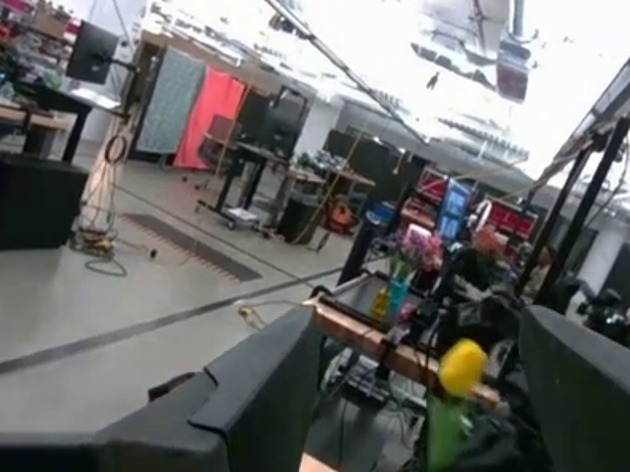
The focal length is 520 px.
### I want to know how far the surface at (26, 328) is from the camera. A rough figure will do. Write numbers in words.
two hundred sixty-eight centimetres

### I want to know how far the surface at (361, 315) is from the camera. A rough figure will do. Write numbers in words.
one hundred ninety-six centimetres

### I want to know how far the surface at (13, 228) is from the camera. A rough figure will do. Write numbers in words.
three hundred thirty-five centimetres

